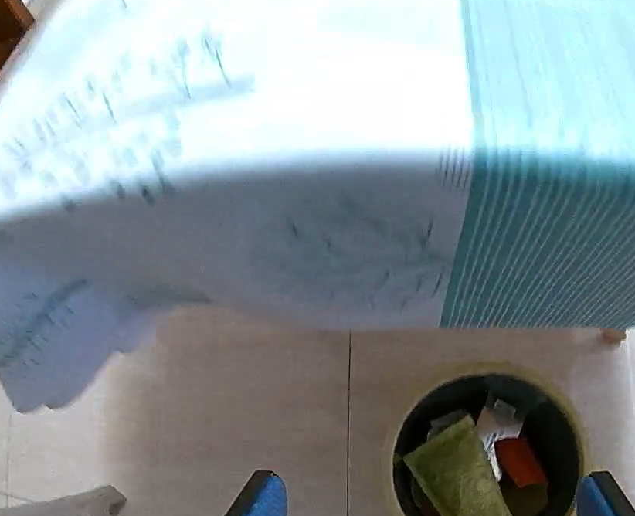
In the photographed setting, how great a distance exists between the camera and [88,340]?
0.886 feet

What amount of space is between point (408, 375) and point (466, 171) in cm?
64.9

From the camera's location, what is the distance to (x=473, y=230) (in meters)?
0.158

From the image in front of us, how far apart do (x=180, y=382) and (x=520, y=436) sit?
582 mm

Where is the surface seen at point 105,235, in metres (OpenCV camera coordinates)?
(-0.083, -0.012, 0.174)

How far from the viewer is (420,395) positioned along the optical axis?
1.625ft

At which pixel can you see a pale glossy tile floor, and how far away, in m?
(243, 420), 0.763 m

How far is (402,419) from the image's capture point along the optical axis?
19.13 inches

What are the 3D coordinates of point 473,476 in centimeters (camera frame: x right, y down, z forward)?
(18.1, 25.9, 50.2)

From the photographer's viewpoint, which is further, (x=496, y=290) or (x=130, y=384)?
(x=130, y=384)

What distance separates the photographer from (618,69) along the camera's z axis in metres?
0.144

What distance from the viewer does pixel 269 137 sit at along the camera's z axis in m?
0.150

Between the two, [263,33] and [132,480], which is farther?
[132,480]

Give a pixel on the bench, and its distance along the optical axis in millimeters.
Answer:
(350, 104), 150 millimeters

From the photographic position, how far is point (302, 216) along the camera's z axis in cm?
16.1

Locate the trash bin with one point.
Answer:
(488, 464)

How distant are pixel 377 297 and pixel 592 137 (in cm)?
11.8

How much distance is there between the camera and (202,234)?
17.2cm

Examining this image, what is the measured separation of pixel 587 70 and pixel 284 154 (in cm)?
11.1

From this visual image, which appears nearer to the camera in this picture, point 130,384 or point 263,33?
point 263,33
